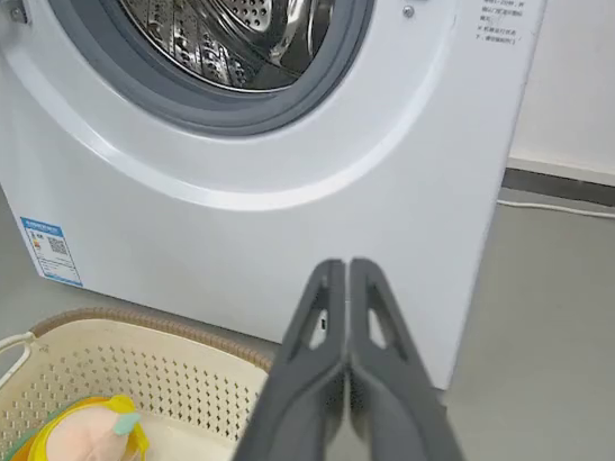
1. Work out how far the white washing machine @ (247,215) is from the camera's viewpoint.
Depth: 60.4 cm.
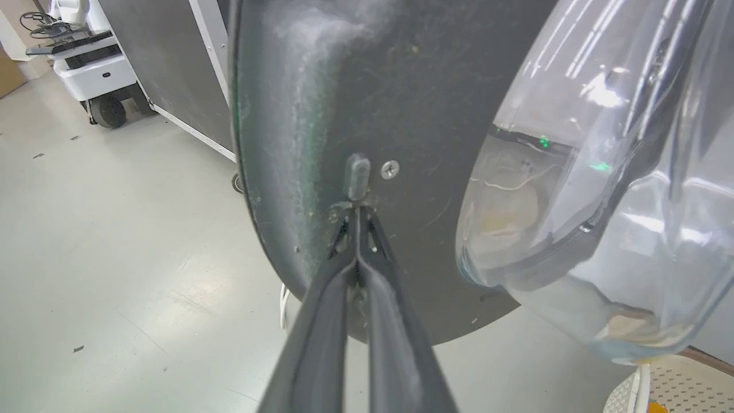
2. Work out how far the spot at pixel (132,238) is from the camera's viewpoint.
Depth: 89.2 cm.
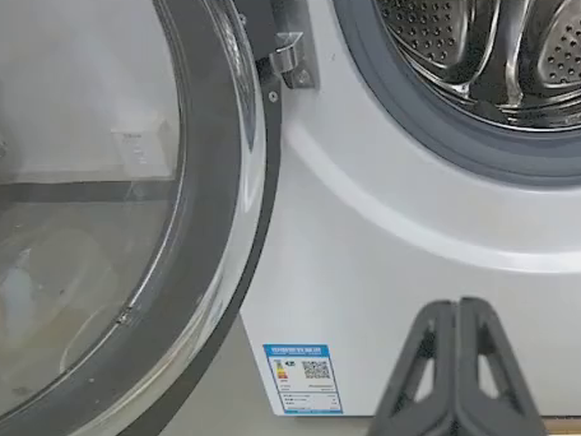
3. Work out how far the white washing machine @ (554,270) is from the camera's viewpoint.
Depth: 52.5 cm.
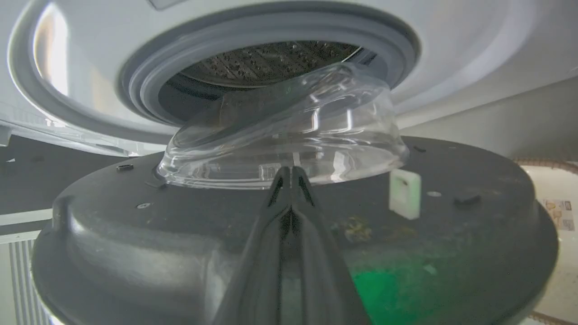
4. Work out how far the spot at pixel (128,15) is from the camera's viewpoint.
Depth: 10.9 cm.
